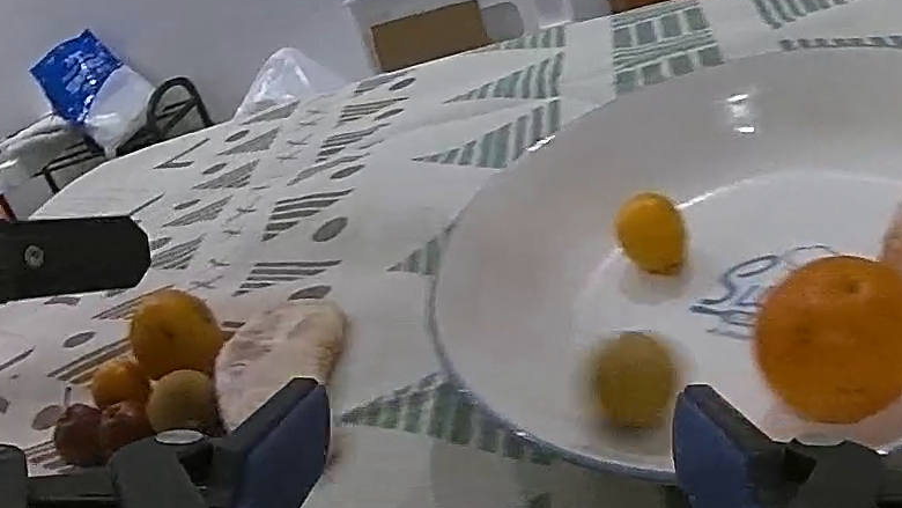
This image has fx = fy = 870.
Q1. To slide the small kumquat at (652, 230) away from the centre of the photo, which side of it should you push on, right or left?
A1. left

Q2. After mirroring the image top-to-bottom, is the small kumquat at (652, 230) on the left or right side?
A2. right

